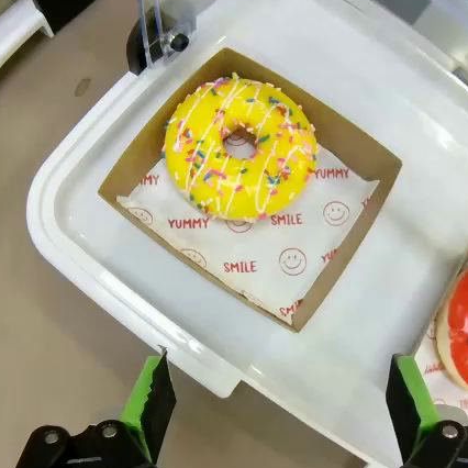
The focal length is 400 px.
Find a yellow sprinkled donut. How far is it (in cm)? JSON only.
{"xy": [233, 188], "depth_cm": 22.1}
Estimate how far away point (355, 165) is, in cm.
26.2
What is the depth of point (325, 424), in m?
0.230
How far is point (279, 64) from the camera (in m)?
0.275
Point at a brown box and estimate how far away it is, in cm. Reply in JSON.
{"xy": [351, 144], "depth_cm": 25.1}
